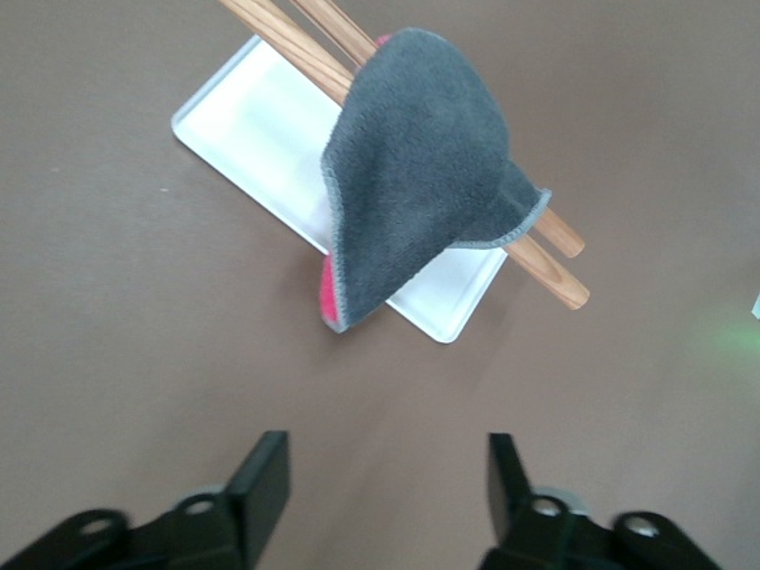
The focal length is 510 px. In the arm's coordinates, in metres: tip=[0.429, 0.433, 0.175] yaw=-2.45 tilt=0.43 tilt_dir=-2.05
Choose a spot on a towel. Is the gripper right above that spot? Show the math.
Towel: pixel (423, 180)
Where the gripper would land: (299, 379)
Offset right in the image ≈ 0.036 m
Offset up in the image ≈ 0.105 m
Image right, in the arm's axes = (cos(yaw), sin(yaw)) = (cos(-2.45), sin(-2.45)) = (-0.770, -0.638)
Image up, in the arm's axes = (-sin(yaw), cos(yaw)) = (0.638, -0.770)
Move = offset right · image right + offset up · image up = 0.036 · (-0.770, -0.638) + 0.105 · (0.638, -0.770) = (0.039, -0.104) m
Goal = tip + move = (0.429, 0.433) + (0.039, -0.104) = (0.468, 0.329) m
Length of the move = √(0.039² + (-0.104)²) = 0.111 m
Lined up (within 0.02 m)? 0.111 ≥ 0.02, so no
